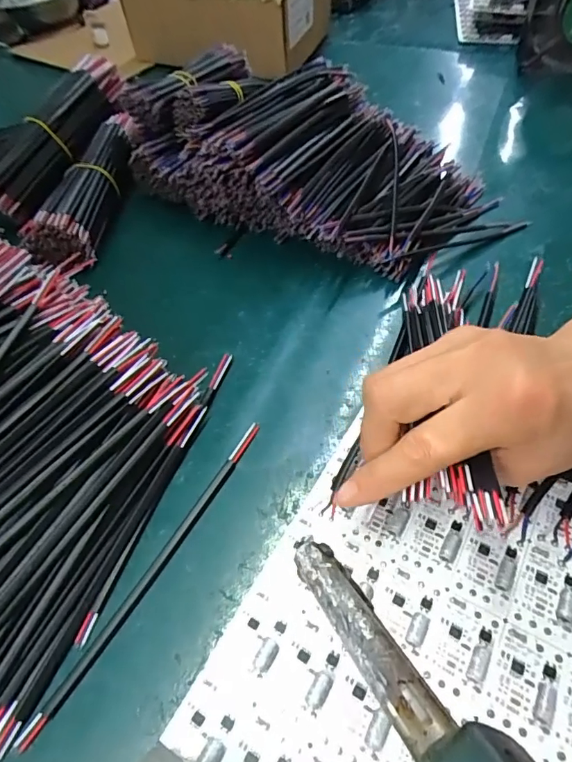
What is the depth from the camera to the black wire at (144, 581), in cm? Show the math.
Edge pixels: (259, 429), (16, 751)
Physical size across the view ≈ 19.5 cm
Size in pixels = √((259 − 16)² + (751 − 429)²) = 403 px
Focal length ≈ 490 px
Depth = focal length × physical size / size in pixels = 490 × 19.5 / 403 = 23.7 cm
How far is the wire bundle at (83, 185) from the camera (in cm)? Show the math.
Edge pixels: (133, 125), (32, 255)
Physical size across the view ≈ 13.9 cm
Size in pixels = √((133 − 32)² + (255 − 125)²) = 165 px
Depth = focal length × physical size / size in pixels = 490 × 13.9 / 165 = 41.3 cm
